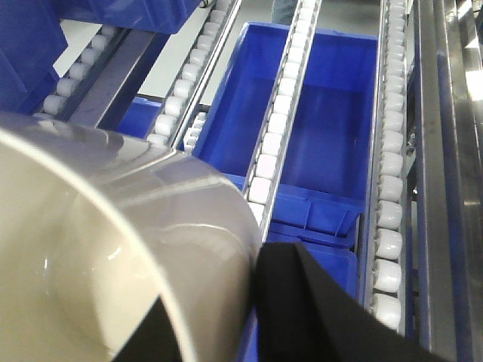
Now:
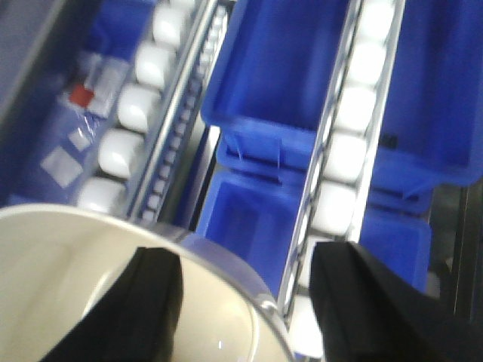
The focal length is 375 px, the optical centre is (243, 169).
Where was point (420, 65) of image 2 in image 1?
[343, 147]
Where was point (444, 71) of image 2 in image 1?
[359, 149]
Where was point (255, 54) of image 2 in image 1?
[226, 139]
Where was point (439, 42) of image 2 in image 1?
[355, 131]
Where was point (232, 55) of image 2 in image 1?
[209, 135]
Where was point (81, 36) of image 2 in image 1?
[124, 111]
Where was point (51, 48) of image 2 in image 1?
[111, 115]
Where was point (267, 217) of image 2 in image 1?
hidden
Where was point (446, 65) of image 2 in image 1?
[360, 145]
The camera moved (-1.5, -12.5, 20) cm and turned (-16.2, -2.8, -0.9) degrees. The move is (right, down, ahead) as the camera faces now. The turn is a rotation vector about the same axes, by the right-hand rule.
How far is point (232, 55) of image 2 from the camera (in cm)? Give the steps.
Match in image 1: (209, 135)
Lens distortion: small
With the camera's turn undone = (209, 135) rotated by (16.2, 2.8, 0.9) degrees = (227, 22)
Parallax in y = 22 - 55 = -33 px
Pixels from centre = 22 - 169 = -147 px
Depth = (focal length * move down - pixels from centre * move ahead) / parallax = (375 * (-12.5) - (-147) * 20) / (-33) = (-4687.5 - (-2940)) / (-33) = -1747.5 / (-33) = 53.0 cm
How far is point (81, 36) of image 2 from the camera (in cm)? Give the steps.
Match in image 1: (124, 111)
Lens distortion: small
With the camera's turn undone = (124, 111) rotated by (16.2, 2.8, 0.9) degrees = (136, -6)
Parallax in x = 136 - 81 = 55 px
Pixels from centre = 136 - 243 = -107 px
Depth = (focal length * move right - pixels from centre * move ahead) / parallax = (375 * (-1.5) - (-107) * 20) / 55 = (-562.5 - (-2140)) / 55 = 1577.5 / 55 = 28.7 cm
